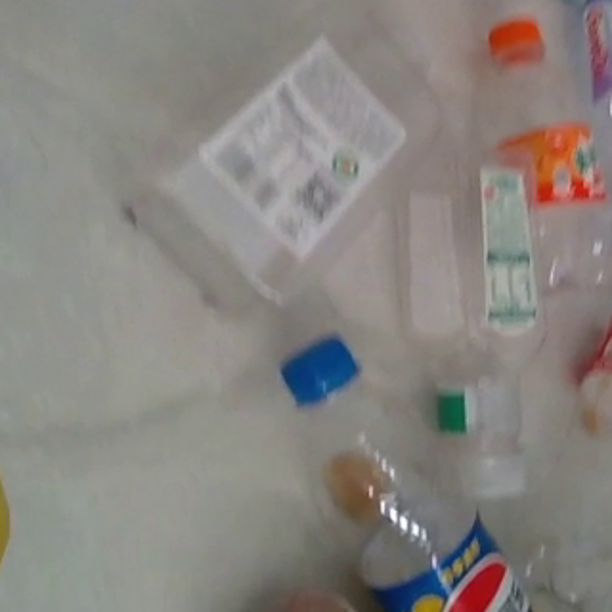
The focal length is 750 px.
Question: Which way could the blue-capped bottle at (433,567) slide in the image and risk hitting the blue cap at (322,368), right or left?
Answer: Left

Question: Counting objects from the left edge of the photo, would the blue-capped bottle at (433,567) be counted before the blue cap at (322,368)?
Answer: No

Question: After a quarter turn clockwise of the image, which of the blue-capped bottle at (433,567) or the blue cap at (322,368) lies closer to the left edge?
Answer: The blue-capped bottle

